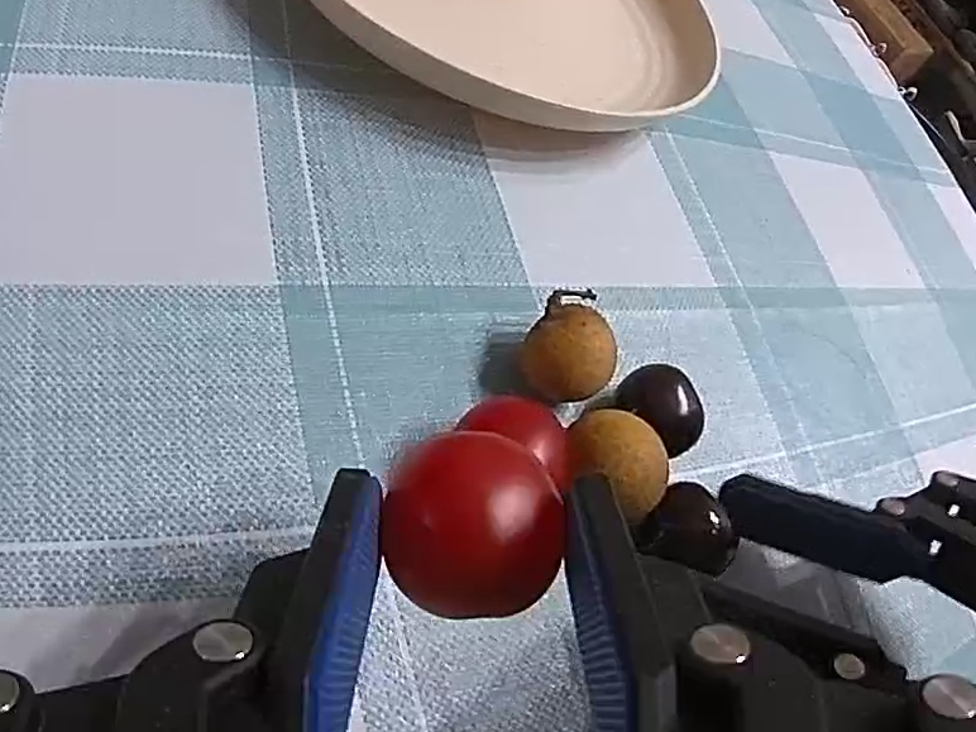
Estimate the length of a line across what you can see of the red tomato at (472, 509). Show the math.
Real span: about 3.2 cm
Endpoints: (472, 431), (472, 616)
Apparent span = 616 - 431 = 185 px
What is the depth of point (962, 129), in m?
1.681
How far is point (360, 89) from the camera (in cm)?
27.6
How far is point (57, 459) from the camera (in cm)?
16.5
